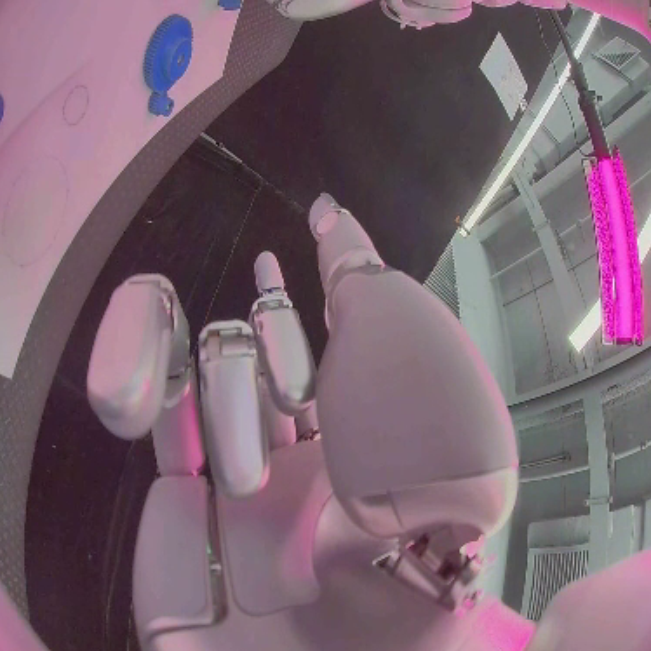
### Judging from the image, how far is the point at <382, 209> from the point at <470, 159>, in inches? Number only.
19.9

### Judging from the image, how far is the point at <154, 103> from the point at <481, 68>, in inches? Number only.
48.8

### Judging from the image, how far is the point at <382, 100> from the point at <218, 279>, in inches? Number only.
32.9

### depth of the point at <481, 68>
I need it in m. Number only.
0.642

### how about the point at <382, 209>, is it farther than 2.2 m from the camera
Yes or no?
no

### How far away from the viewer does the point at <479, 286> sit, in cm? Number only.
216.9

